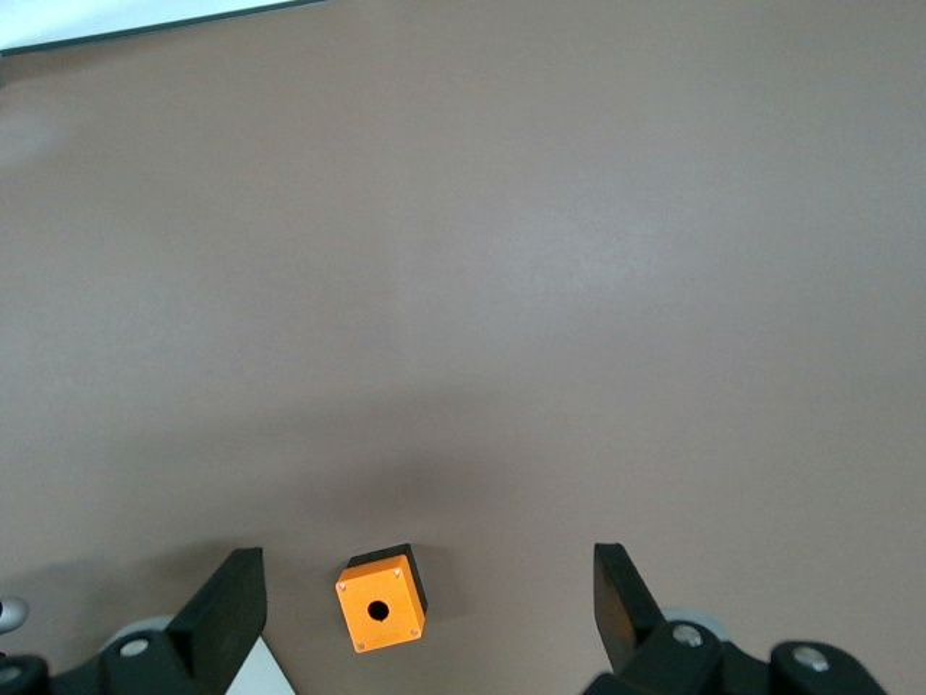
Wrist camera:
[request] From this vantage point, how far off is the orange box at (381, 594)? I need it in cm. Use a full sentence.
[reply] Seen from the camera, the orange box at (381, 594) lies at a depth of 57.6 centimeters.
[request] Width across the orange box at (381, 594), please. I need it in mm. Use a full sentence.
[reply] The orange box at (381, 594) is roughly 83 millimeters across.
